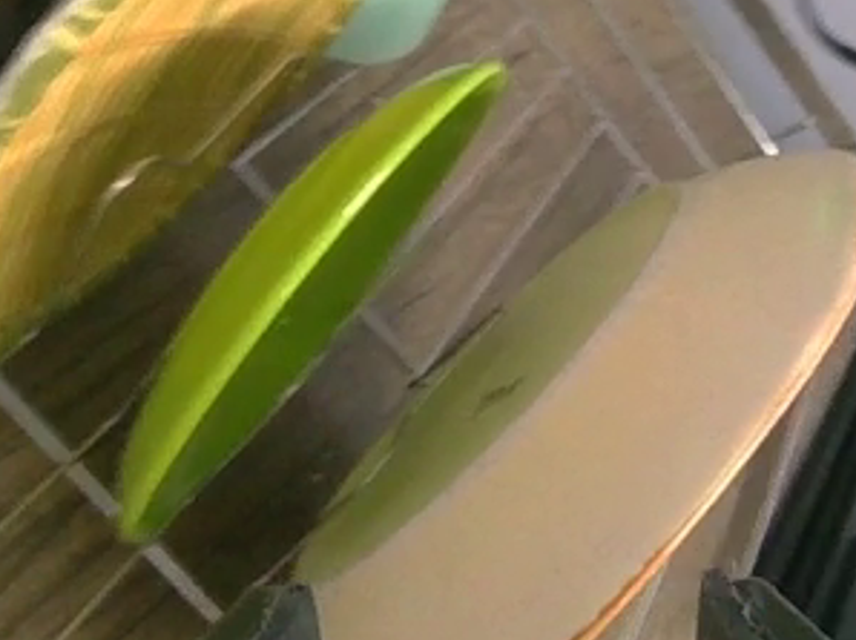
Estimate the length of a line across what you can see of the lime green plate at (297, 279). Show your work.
Real span ~ 12.0 cm
Edge pixels: (121, 503), (462, 67)
Apparent span = sqrt((462 - 121)**2 + (503 - 67)**2) = 554 px
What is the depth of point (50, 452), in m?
0.309
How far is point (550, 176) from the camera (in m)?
0.518
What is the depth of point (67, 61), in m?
0.181
